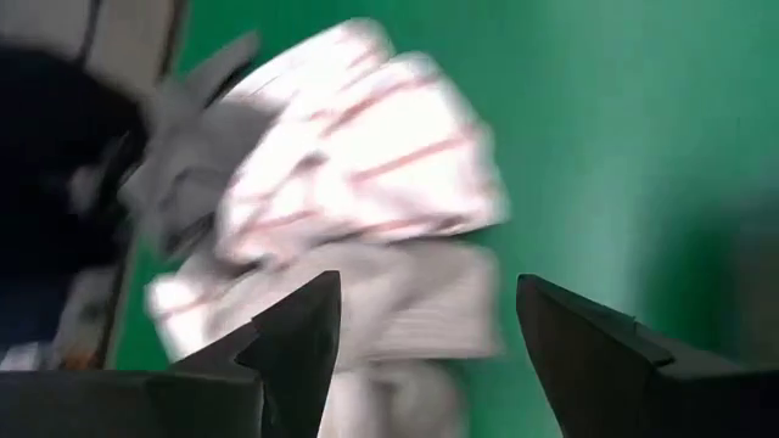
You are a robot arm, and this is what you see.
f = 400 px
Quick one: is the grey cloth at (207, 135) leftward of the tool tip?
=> yes
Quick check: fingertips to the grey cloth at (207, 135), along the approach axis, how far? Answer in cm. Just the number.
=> 21.0
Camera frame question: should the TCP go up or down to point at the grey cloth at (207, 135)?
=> up
